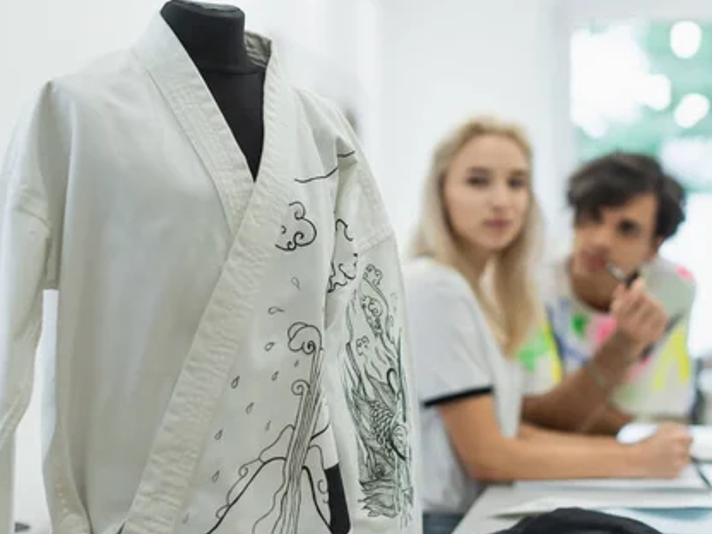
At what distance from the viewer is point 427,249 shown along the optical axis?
86.3 inches

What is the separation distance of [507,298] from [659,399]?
587 mm

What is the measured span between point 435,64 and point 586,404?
220 centimetres

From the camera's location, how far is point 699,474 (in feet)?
6.97

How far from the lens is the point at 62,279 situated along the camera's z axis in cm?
115

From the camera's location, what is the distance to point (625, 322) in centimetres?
229

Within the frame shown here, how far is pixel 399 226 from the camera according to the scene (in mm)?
4370

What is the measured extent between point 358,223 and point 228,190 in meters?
0.24

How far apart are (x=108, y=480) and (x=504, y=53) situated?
341cm

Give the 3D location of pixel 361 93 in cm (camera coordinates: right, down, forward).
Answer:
(2, -59, 389)

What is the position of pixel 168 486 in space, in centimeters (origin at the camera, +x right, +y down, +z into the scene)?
(-19, 22, 114)

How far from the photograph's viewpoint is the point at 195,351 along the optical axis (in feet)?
3.78

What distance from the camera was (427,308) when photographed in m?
2.05

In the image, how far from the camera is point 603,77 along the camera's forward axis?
466 centimetres

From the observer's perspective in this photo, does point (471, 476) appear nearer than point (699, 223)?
Yes

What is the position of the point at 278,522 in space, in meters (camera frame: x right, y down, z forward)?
(-0.08, 0.26, 1.19)

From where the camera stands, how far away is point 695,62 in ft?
15.0

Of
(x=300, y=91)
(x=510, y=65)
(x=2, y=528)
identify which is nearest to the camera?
(x=2, y=528)

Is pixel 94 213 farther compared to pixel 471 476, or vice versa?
pixel 471 476

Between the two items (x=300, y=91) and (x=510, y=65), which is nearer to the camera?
(x=300, y=91)

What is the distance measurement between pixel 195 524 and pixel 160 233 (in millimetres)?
293

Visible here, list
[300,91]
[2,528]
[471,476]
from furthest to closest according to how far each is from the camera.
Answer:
[471,476] → [300,91] → [2,528]

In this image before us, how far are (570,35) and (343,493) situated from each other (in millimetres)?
3751
